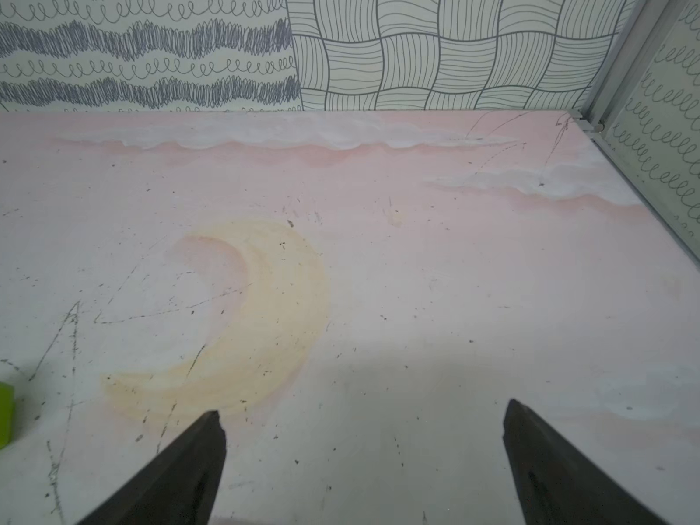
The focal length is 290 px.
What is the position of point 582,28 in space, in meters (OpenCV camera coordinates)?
(0.268, -0.251, 0.321)

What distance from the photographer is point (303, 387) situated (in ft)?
0.559

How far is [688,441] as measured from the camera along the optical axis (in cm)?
14.3

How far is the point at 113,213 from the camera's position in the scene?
0.268 m

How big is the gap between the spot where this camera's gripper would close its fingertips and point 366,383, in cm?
7.5

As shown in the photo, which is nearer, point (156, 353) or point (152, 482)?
point (152, 482)

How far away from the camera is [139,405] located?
0.169m

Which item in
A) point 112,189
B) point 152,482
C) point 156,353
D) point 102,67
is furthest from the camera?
point 102,67

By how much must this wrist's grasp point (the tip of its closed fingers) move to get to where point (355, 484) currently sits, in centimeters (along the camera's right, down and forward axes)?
(-0.2, 5.0, 4.6)

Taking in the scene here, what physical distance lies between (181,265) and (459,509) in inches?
8.89

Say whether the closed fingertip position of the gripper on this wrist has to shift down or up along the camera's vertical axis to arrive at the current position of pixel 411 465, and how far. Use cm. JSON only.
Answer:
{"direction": "down", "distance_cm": 4.4}

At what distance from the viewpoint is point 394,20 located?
32.3 cm

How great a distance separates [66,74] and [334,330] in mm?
473

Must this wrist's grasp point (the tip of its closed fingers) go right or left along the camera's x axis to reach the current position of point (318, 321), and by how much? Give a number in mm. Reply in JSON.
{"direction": "left", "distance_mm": 25}

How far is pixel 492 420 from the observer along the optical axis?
0.507ft

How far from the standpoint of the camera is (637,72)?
0.324m

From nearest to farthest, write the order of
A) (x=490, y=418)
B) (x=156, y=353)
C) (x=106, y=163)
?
1. (x=490, y=418)
2. (x=156, y=353)
3. (x=106, y=163)

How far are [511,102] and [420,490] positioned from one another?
0.429 metres

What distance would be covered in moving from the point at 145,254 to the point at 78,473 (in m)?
0.136

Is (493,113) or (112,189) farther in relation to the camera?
(493,113)

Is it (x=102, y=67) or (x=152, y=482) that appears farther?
(x=102, y=67)

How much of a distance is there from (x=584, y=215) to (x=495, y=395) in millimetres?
178

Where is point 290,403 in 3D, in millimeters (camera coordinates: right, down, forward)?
(-32, 72, 166)

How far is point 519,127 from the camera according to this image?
0.328 metres

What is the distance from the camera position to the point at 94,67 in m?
0.372

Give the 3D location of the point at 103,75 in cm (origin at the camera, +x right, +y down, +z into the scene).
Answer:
(-30.9, -22.0, 37.8)

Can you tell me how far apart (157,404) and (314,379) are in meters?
0.087
